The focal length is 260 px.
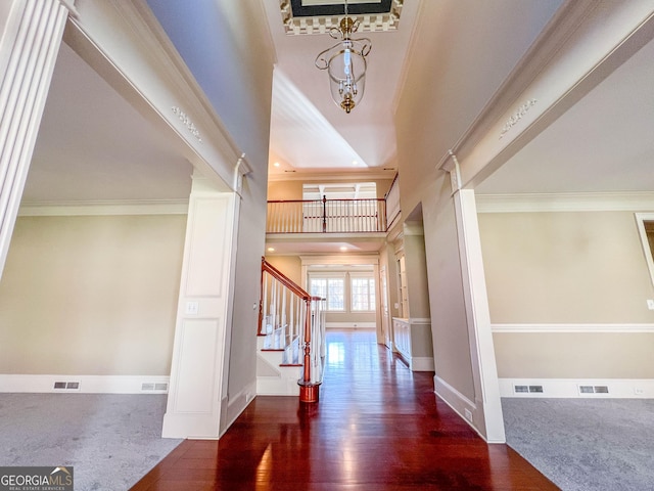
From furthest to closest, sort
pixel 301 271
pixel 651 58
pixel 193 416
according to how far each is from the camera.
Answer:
1. pixel 301 271
2. pixel 193 416
3. pixel 651 58

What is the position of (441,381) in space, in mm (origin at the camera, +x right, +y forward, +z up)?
(1302, 2982, -1534)

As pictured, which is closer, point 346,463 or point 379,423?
point 346,463

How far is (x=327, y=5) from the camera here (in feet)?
11.5

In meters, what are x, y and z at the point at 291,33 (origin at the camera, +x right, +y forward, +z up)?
(-0.50, 3.74, 3.02)

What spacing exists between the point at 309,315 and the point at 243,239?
1.24m

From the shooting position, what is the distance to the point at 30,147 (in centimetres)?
80

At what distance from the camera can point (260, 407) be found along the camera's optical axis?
280cm

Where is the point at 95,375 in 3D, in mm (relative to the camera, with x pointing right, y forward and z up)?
(-2991, 3402, -1684)

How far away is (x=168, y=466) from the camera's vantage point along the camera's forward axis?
1.78 metres

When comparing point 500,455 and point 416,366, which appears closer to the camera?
point 500,455

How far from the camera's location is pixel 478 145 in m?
2.17

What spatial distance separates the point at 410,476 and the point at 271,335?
2172 mm

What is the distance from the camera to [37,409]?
278 centimetres

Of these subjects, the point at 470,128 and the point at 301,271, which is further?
the point at 301,271

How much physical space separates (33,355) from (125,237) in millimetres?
1864

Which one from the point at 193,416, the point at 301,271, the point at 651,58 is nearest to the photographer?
the point at 651,58

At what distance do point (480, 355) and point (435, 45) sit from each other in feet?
11.3

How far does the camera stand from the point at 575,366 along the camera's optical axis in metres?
3.22

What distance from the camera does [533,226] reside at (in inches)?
141

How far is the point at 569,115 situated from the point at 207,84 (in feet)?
9.21

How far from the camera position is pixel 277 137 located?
623 cm

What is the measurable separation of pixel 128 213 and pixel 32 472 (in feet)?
9.93
